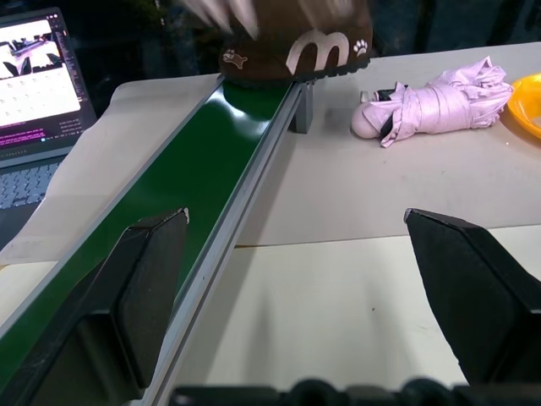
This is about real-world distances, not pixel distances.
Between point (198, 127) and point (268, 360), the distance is 19.8 cm.
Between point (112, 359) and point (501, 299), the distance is 7.6 cm.
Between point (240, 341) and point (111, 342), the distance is 17.3 cm.
